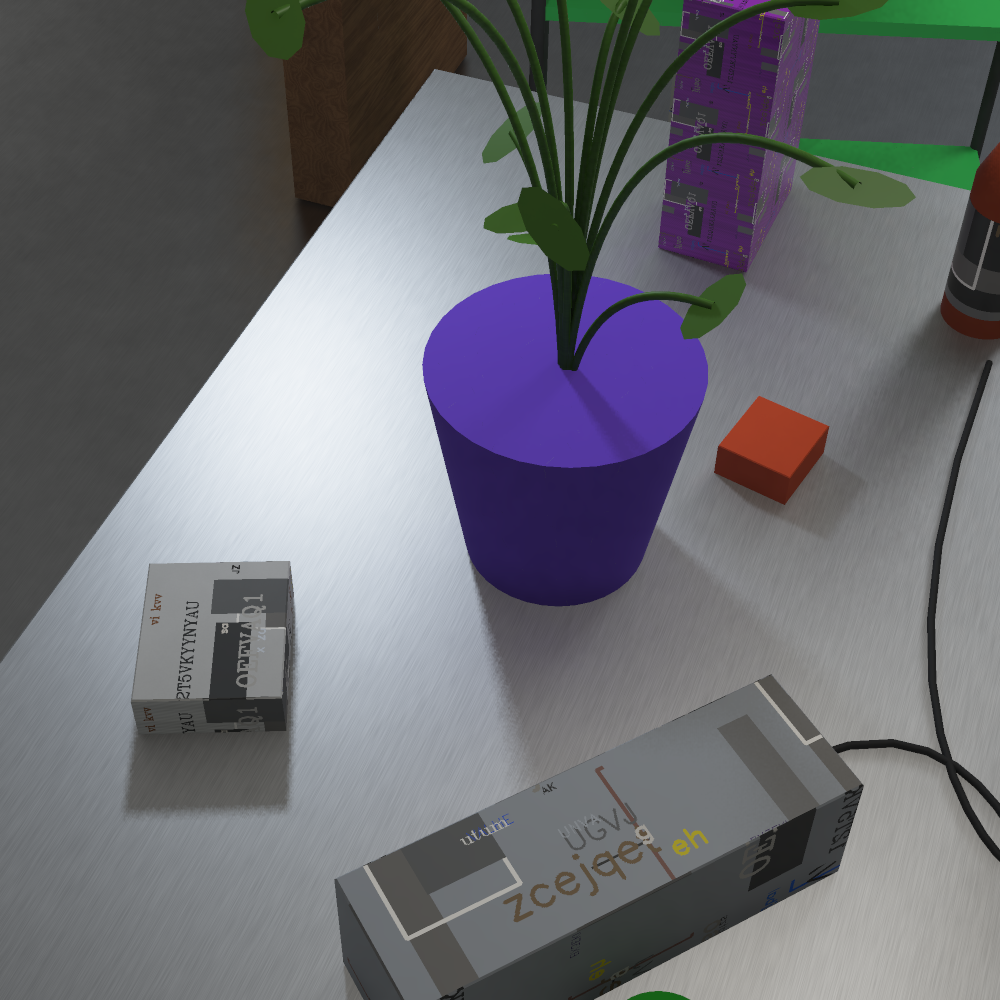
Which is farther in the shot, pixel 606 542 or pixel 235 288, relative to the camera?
pixel 235 288

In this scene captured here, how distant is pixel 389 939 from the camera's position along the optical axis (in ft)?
2.23

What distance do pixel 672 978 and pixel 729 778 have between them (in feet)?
0.31

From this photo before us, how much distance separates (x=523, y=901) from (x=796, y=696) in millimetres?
223

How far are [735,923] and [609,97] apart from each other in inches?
14.48

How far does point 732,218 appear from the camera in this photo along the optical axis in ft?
3.46

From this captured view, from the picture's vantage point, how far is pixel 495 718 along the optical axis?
0.84 meters

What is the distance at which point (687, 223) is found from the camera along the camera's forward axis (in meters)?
1.07

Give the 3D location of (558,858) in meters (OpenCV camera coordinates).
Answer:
(0.024, 0.148, 0.707)

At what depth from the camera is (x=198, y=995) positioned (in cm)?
74.1

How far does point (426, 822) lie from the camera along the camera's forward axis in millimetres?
802

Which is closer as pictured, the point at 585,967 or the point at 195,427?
the point at 585,967

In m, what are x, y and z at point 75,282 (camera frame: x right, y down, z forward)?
(-0.525, -0.269, 2.112)

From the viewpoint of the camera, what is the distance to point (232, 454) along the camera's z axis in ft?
3.17

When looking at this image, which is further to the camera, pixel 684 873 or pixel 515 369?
pixel 515 369

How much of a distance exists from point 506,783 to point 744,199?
417 mm

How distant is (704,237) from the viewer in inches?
42.30
